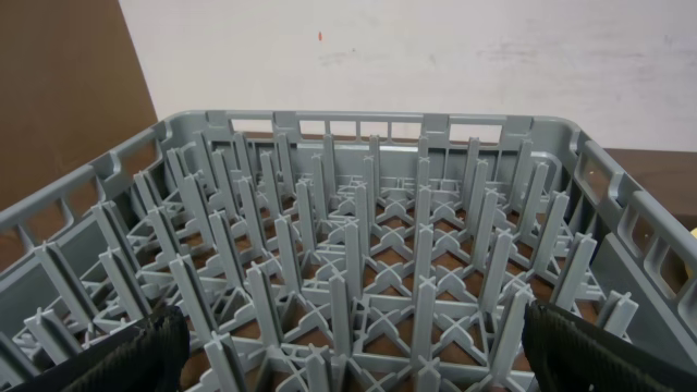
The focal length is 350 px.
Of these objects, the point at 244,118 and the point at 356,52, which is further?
the point at 356,52

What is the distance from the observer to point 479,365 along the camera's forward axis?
0.247m

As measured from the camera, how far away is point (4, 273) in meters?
0.277

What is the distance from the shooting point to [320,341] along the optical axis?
0.902 feet

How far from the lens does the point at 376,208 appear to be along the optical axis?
422 millimetres

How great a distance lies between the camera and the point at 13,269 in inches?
11.12

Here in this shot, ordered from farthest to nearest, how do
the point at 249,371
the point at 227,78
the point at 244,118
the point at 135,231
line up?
1. the point at 227,78
2. the point at 244,118
3. the point at 135,231
4. the point at 249,371

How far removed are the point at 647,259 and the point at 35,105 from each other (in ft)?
2.380

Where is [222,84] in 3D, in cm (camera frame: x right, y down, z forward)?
(-23.4, -20.4, 64.0)

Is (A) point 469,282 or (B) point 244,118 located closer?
(A) point 469,282

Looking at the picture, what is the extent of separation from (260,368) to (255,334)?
0.130ft

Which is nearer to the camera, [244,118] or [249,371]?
[249,371]

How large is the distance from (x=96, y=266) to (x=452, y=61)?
529 mm

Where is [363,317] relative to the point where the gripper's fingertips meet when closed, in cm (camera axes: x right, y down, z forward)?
(1.0, 6.3, 18.6)

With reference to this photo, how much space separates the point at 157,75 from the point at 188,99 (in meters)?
0.071

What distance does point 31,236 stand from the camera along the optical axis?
0.295 metres

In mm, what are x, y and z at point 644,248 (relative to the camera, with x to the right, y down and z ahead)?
(214, 38, 256)

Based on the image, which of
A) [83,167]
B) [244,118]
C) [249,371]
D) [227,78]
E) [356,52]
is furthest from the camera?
[227,78]

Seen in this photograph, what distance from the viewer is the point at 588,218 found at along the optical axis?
332 mm

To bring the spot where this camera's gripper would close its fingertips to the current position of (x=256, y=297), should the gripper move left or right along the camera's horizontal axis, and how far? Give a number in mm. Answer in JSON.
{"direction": "left", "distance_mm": 63}

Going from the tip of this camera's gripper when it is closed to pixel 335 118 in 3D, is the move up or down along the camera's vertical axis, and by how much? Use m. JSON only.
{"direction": "up", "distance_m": 0.131}

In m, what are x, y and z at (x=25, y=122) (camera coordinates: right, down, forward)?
(-0.455, -0.103, 0.488)

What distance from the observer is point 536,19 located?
0.488 m

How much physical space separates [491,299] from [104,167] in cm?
39.3

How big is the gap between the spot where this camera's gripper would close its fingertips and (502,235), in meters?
0.177

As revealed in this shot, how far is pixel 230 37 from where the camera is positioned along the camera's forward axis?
1.946 feet

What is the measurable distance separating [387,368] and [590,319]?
0.559 feet
